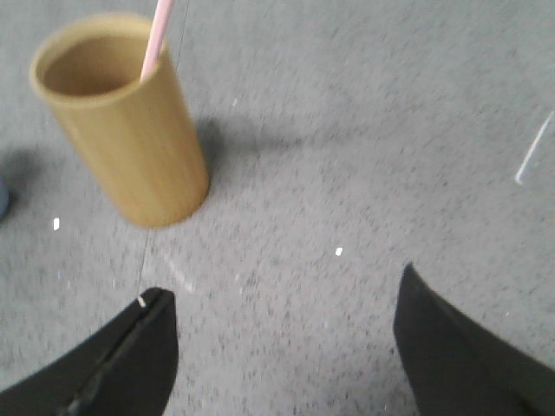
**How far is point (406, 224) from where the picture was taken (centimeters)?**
About 32.3 cm

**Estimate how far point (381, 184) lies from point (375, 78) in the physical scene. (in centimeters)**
About 12.8 cm

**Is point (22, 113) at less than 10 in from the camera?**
No

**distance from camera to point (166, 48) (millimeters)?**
About 263 mm

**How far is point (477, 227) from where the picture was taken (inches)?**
About 12.4 in

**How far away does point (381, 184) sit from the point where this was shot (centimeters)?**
About 34.6 cm

